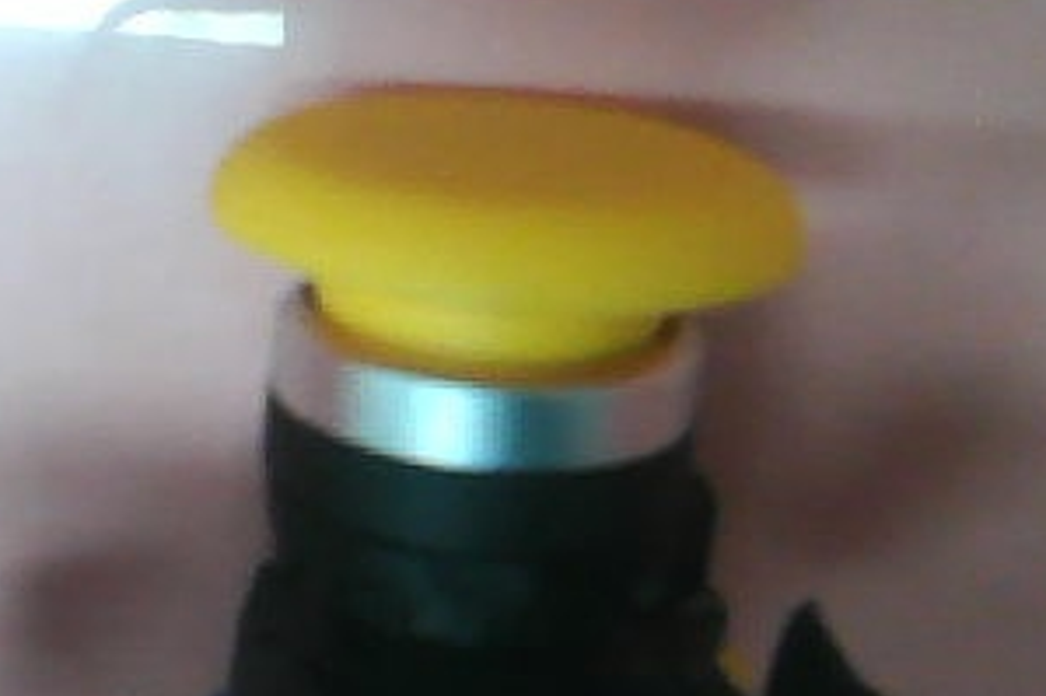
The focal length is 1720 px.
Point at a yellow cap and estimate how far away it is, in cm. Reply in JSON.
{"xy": [488, 236], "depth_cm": 10.0}
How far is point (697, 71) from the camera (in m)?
0.130
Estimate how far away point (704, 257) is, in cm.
10.3
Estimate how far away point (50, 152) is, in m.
0.133
